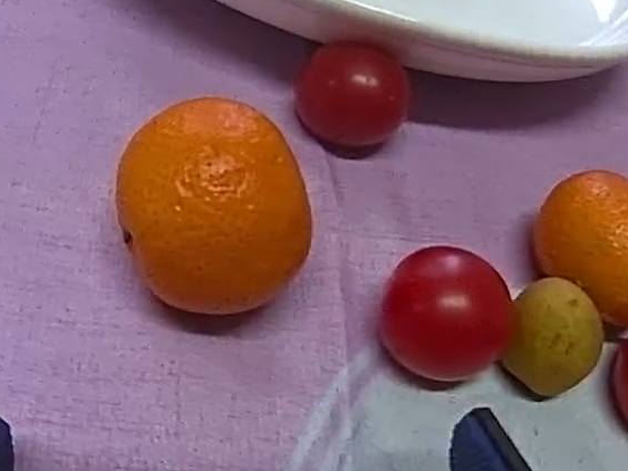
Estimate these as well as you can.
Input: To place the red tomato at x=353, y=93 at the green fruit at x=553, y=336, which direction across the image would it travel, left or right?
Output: right
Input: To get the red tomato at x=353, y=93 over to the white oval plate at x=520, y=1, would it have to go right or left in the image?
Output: right
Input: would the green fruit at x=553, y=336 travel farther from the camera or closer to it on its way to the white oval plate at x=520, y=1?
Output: farther
